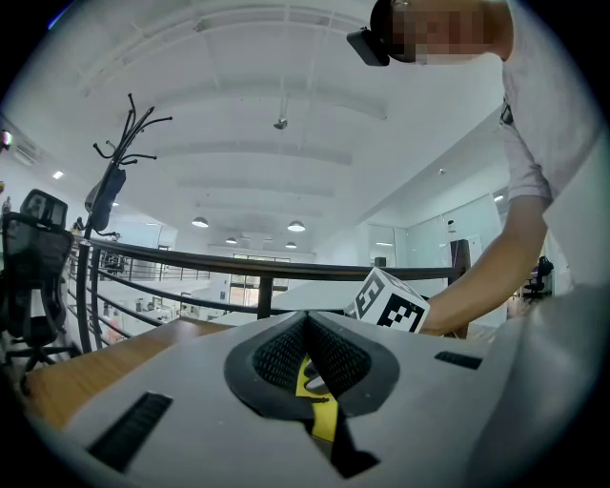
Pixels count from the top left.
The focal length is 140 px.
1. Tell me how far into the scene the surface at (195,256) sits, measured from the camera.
60 cm
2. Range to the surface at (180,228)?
491 cm
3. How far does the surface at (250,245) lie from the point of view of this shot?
686 cm
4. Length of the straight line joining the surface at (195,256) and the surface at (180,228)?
645 cm
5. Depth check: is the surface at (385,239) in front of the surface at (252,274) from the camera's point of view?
no
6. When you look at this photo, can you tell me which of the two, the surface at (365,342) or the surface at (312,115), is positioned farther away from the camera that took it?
the surface at (312,115)
